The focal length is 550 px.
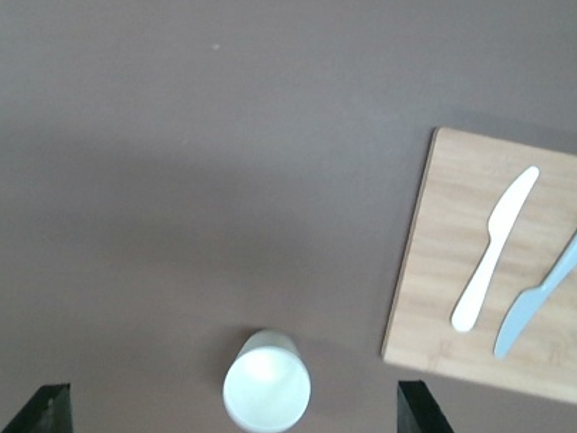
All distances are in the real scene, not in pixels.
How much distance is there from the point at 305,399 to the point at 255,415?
48 mm

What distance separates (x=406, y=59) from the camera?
537 millimetres

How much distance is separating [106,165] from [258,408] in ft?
0.906

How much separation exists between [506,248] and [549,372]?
13.4cm

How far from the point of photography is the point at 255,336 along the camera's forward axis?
0.553 meters

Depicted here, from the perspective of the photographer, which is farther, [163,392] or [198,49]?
[163,392]

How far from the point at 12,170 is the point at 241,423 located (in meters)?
0.335

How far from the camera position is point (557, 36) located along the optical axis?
0.535 metres

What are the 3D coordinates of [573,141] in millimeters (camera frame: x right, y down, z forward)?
(281, -74, 547)

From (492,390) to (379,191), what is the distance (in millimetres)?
235

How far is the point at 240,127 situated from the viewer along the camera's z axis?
543 millimetres

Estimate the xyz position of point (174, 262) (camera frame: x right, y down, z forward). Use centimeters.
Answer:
(-11.6, 4.6, 55.9)

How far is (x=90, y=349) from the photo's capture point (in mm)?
569

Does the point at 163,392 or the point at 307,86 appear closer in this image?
the point at 307,86

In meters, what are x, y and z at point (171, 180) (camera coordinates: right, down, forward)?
(-0.117, -0.037, 0.549)

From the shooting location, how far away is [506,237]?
54.5 cm

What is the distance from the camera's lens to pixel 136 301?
0.563 meters

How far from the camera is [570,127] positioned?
1.790ft

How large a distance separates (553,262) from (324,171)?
0.792 feet

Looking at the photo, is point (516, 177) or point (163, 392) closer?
point (516, 177)

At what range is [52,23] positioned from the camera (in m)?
0.529
